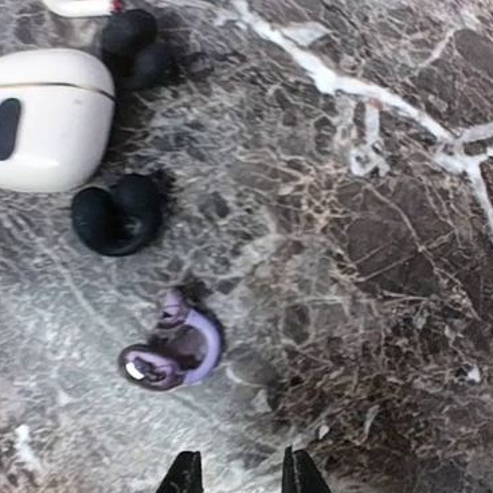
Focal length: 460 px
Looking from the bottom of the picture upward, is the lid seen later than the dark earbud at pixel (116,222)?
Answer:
yes
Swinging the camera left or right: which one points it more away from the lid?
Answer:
right
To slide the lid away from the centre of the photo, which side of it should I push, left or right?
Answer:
right
